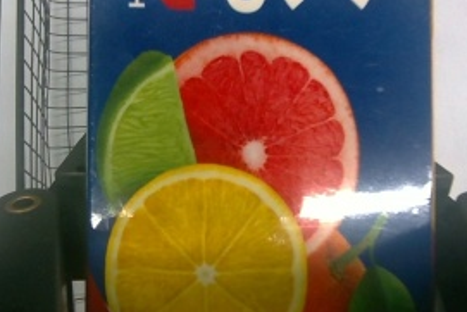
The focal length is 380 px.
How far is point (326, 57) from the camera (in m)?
0.070
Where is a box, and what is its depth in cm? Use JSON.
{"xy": [259, 83], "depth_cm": 6.9}
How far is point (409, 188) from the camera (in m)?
0.071
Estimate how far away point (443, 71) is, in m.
0.292
